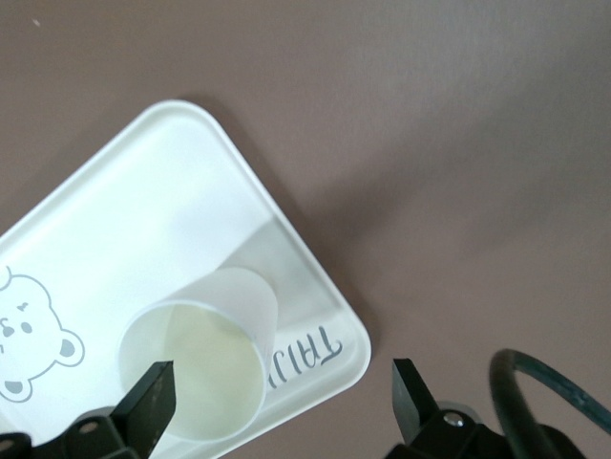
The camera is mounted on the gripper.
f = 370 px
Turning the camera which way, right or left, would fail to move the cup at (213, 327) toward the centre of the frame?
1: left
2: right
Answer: 2
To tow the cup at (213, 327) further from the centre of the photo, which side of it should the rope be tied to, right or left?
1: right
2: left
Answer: 2
